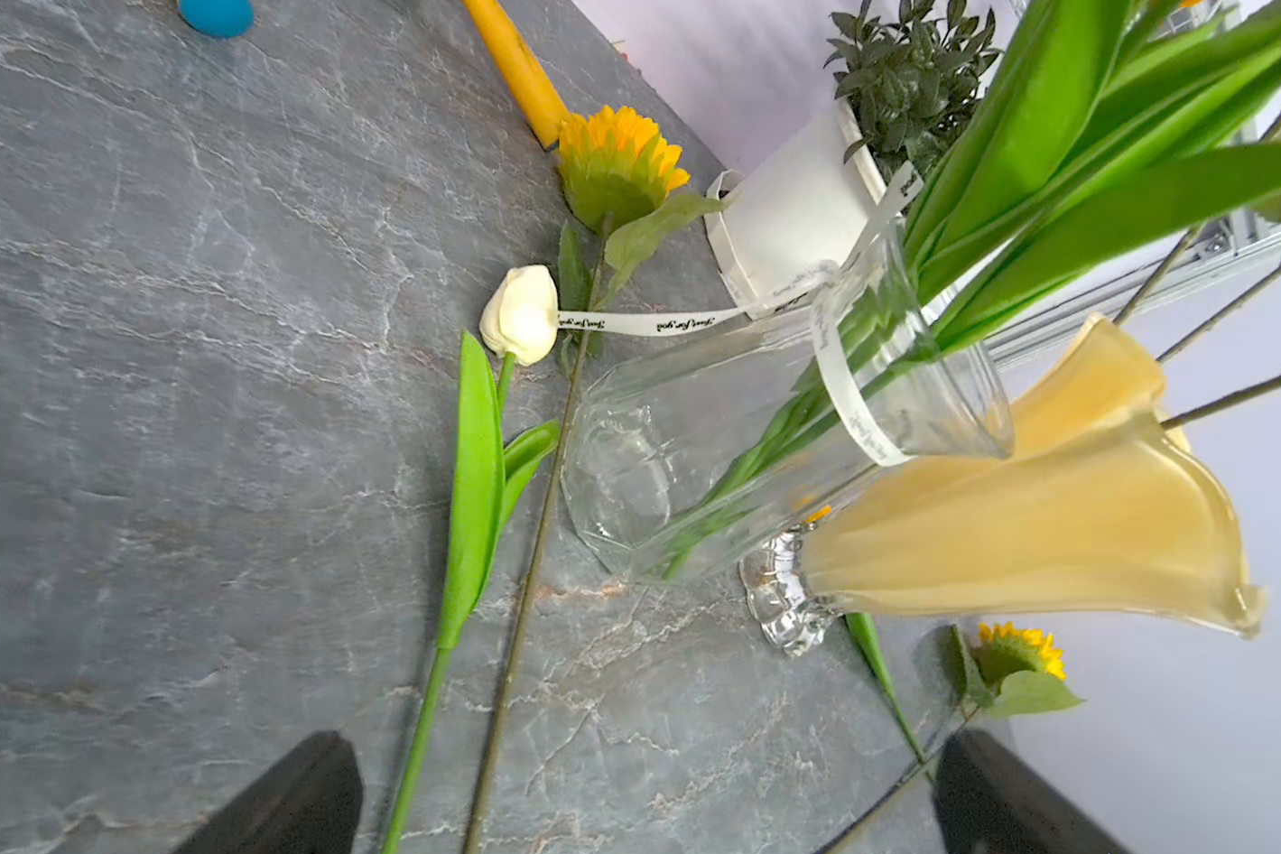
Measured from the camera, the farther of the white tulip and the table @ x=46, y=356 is the white tulip.
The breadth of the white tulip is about 34 mm.
